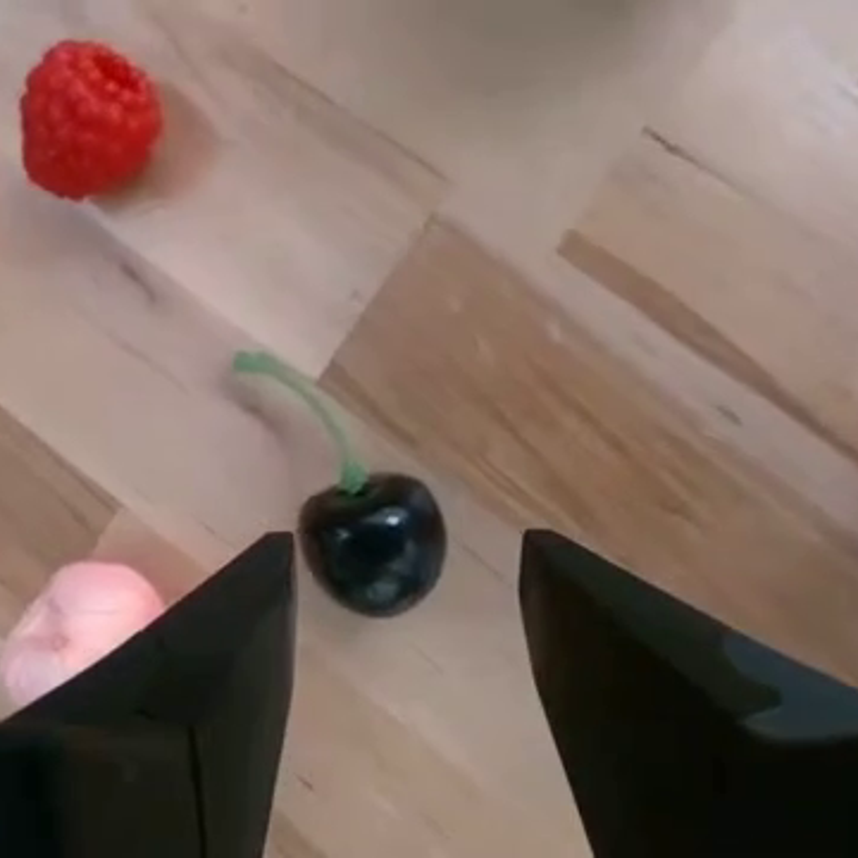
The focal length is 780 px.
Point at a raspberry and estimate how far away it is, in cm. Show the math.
Position in the image: (89, 115)
Opposite edges: (20, 121), (163, 121)
Apparent span = 163 − 20 = 143 px
Physical span ≈ 2.4 cm
Distance from the camera = focal length × physical span ÷ apparent span = 780 × 2.4 ÷ 143 = 13.1 cm
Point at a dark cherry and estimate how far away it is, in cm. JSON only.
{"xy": [372, 542], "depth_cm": 13.5}
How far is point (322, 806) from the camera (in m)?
0.157
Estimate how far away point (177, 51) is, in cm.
14.4
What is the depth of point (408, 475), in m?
0.144
